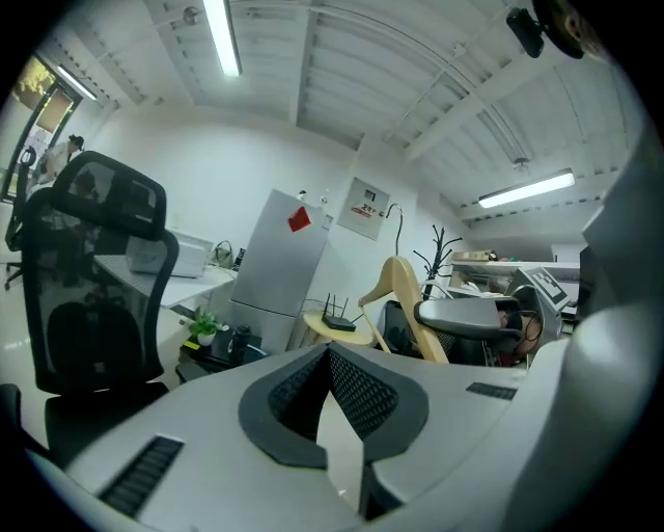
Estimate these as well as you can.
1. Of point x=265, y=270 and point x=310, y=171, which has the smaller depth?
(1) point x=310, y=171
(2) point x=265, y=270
2
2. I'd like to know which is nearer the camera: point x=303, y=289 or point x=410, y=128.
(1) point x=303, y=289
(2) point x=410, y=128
1
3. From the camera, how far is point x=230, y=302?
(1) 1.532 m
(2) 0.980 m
2
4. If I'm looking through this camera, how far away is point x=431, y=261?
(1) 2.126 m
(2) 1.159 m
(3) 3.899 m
1
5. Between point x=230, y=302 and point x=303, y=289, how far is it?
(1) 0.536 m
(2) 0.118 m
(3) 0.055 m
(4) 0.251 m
1
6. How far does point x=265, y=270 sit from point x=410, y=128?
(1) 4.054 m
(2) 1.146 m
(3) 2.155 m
3
